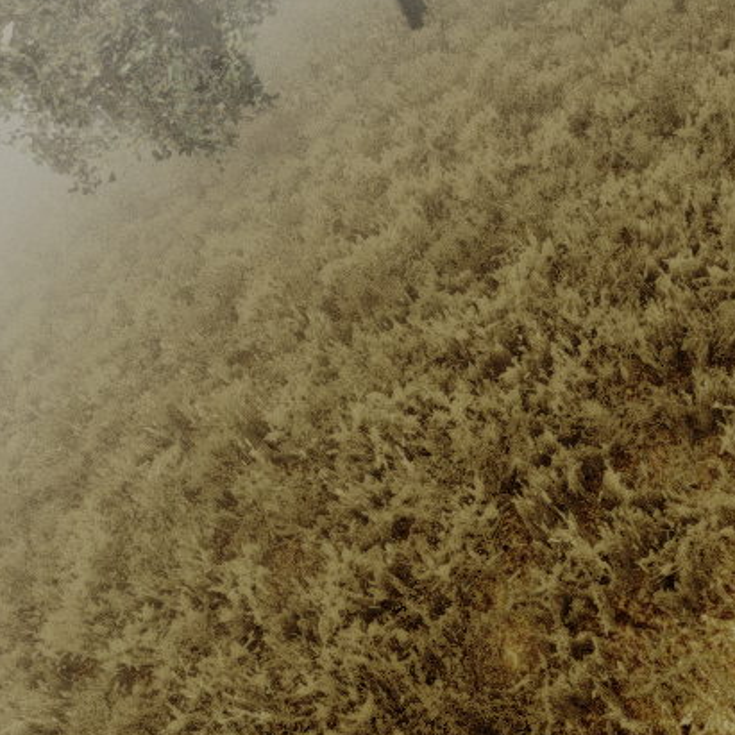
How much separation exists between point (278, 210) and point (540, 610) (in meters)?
6.80

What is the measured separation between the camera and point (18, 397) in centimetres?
870

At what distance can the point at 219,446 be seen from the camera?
190 inches

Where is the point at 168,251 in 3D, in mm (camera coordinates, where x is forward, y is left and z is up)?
(8832, 3081, 1813)

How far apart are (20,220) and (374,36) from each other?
19107mm

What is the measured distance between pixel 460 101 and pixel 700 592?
5937mm

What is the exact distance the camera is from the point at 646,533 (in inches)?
115

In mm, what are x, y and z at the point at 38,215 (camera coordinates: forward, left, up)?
(21458, 12422, 5760)

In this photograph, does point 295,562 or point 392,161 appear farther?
point 392,161

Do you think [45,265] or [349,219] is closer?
[349,219]

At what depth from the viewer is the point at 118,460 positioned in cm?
614

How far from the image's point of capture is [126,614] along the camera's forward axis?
4.55 m

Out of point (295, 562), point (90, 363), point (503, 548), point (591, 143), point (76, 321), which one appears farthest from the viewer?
point (76, 321)

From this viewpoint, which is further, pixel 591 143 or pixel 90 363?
pixel 90 363

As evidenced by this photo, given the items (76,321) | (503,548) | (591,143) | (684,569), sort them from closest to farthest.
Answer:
(684,569) → (503,548) → (591,143) → (76,321)

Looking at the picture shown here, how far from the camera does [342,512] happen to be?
4057mm

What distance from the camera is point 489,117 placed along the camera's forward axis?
607cm

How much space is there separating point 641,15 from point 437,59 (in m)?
2.94

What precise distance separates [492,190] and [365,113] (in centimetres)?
436

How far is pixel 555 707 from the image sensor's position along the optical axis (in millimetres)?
2656

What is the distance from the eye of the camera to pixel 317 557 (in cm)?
413

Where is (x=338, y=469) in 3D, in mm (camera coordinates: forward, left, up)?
(4351, 217, -765)

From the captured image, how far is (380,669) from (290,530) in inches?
56.9
